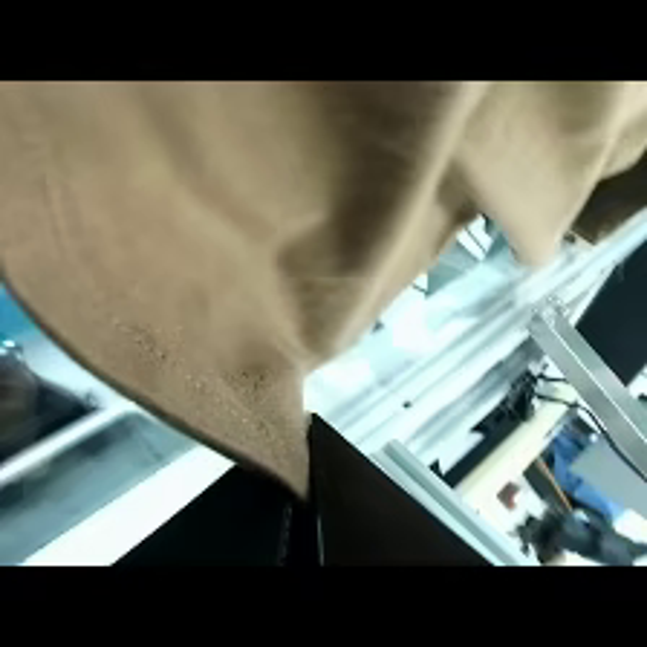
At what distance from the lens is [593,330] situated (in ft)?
2.02

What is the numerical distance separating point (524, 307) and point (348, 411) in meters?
0.17

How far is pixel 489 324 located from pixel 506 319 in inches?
0.68

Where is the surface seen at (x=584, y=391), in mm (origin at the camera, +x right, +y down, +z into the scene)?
(186, 37, 455)

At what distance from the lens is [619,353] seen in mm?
605

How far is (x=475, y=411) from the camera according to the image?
597 millimetres

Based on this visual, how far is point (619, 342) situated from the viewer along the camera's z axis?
1.976 feet

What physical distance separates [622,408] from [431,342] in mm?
129

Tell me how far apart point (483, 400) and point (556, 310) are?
0.13 metres

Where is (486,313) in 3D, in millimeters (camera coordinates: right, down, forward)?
(125, -14, 470)

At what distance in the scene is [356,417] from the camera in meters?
0.39

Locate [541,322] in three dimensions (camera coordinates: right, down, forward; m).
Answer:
(0.165, -0.009, 0.478)

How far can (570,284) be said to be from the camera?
1.684 ft

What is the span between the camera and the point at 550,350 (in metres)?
0.47

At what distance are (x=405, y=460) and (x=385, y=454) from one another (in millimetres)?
11

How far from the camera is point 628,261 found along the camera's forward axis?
1.905 feet

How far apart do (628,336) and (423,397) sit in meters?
0.27

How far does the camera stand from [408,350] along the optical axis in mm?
416
